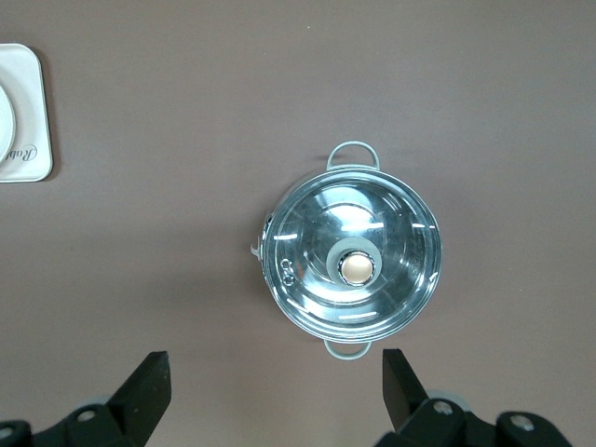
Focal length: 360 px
So how far away from us is the lidded pot at (352, 261) in this picture?
A) 6 centimetres
B) 44 centimetres
C) 22 centimetres
D) 11 centimetres
B
What's the depth to the point at (452, 197)?
A) 33 centimetres
B) 60 centimetres
C) 112 centimetres
B
How far does the point at (346, 215) lie from the point of view of this shot?
A) 106 centimetres
B) 59 centimetres
B
Can you measure the point at (394, 210) to the lidded pot at (352, 261)?
A) 10 centimetres
B) 14 centimetres
C) 20 centimetres
D) 7 centimetres
B
What's the camera's distance to the point at (151, 358)?
A) 14 centimetres
B) 28 centimetres
A
